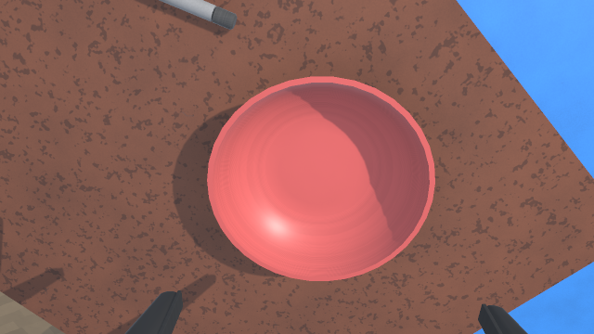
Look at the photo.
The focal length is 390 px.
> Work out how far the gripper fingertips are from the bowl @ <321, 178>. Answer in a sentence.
From the end effector fingertips to the bowl @ <321, 178> it is 0.125 m.
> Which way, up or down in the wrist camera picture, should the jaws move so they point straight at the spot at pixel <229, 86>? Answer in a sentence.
Per the wrist feed, pointing the jaws at the spot at pixel <229, 86> needs a move up.
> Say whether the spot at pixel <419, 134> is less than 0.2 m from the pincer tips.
Yes
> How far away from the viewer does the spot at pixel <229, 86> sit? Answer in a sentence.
The camera depth at the spot at pixel <229, 86> is 0.230 m.
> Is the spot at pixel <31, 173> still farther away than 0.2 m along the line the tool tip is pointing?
No
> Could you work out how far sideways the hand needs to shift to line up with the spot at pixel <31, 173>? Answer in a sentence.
The horizontal offset in the image from the tool tip to the spot at pixel <31, 173> is 0.188 m left.
